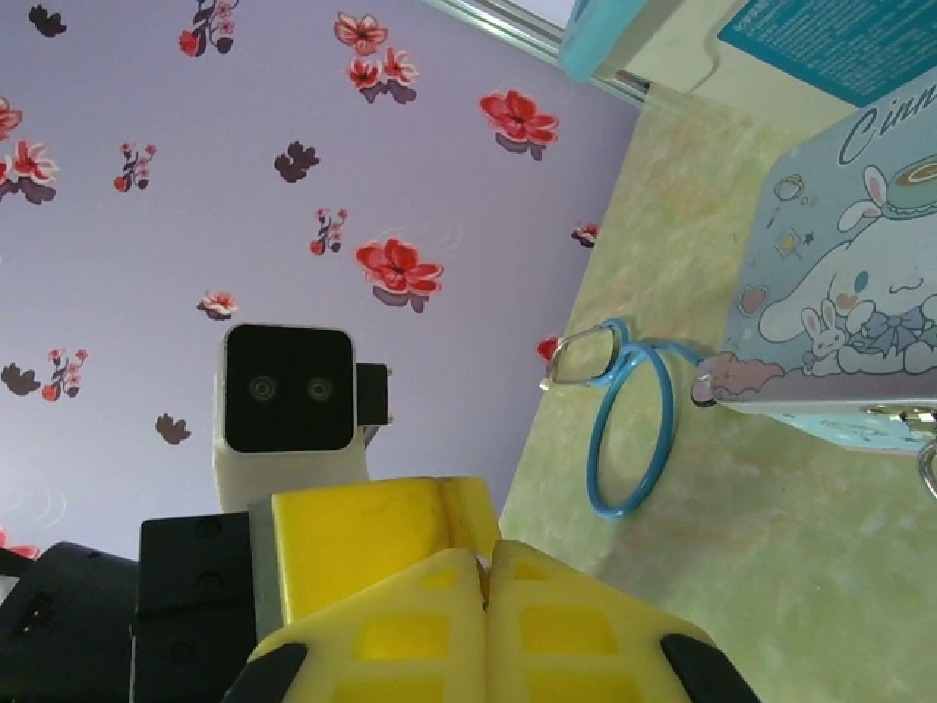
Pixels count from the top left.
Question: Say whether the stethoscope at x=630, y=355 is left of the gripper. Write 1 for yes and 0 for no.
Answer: 0

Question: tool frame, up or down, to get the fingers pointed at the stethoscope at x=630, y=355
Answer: down

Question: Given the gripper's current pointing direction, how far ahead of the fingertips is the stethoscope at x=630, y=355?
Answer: 39.3 cm

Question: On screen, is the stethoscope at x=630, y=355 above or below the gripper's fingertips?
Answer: above

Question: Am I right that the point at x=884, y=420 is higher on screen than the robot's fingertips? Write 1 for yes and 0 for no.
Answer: 1

